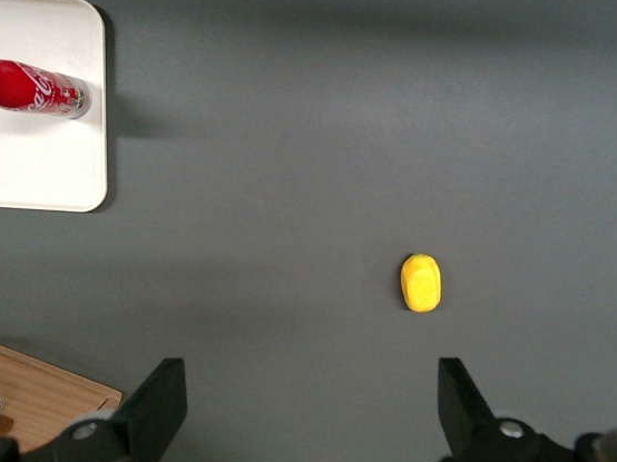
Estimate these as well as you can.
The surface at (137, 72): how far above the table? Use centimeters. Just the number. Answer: 0.0
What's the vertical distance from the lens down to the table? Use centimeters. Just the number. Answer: 57.9
